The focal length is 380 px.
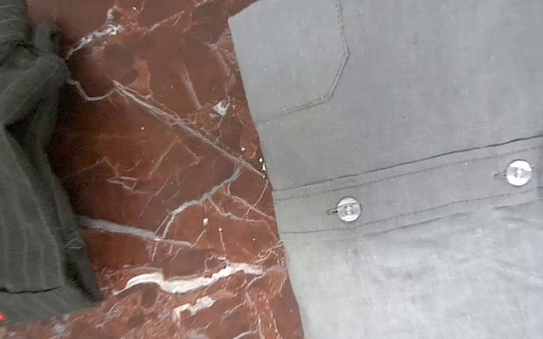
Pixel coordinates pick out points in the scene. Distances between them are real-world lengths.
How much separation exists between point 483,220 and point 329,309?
94 millimetres

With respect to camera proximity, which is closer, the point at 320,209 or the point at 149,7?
the point at 320,209

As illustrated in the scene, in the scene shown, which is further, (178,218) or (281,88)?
(178,218)

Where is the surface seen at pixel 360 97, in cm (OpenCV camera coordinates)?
(4.5, -3.3, 19.3)

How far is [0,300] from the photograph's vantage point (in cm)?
27.9

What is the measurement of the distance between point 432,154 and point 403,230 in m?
0.039

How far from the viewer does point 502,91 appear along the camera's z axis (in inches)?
7.02

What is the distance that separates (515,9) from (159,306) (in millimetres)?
288

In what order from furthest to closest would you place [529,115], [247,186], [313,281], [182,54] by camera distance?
1. [182,54]
2. [247,186]
3. [313,281]
4. [529,115]

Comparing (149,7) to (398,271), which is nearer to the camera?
(398,271)

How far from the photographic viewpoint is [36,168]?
278 millimetres

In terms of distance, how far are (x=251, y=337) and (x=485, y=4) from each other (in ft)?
0.787

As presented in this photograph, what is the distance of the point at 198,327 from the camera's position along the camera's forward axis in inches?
11.24

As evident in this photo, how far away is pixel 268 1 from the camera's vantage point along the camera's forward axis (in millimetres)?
215

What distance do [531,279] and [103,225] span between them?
299mm

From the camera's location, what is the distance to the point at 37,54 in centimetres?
31.2

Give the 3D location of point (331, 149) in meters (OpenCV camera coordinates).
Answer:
(0.032, -0.009, 0.199)

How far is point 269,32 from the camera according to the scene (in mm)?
214

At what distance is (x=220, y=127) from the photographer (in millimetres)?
292

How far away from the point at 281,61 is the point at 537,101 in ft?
0.422

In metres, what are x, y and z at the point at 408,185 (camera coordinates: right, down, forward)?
(0.071, 0.008, 0.188)

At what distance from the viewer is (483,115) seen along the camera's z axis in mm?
181

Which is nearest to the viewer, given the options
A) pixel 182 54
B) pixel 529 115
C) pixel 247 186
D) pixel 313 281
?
pixel 529 115
